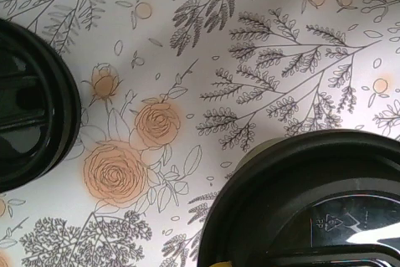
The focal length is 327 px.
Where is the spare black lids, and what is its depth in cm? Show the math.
Pixel: (10, 101)
Opposite edges: (24, 28), (24, 184)
Size in the image = 184 - 28 = 156 px
True size ≈ 7.7 cm
Distance = focal length × true size / size in the image = 327 × 7.7 / 156 = 16.1 cm
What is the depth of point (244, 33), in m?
0.192
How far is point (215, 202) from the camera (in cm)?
9.7
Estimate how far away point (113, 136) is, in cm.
19.9
